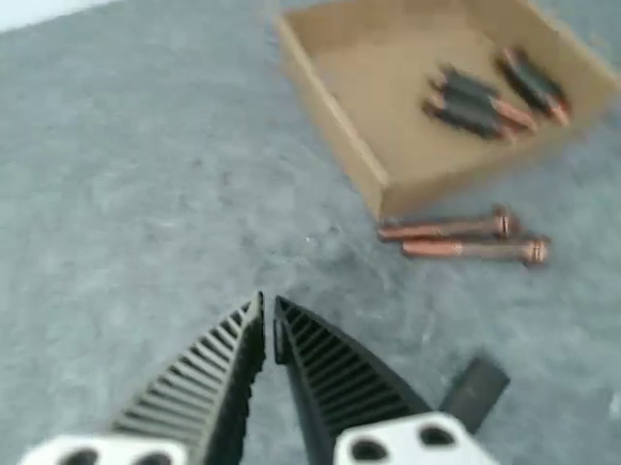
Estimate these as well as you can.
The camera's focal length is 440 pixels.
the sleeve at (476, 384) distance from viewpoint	19.9 centimetres
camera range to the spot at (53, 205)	24.2 centimetres
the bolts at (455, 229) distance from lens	23.3 centimetres
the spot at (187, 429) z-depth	7.7 centimetres
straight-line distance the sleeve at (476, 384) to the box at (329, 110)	15.7 centimetres
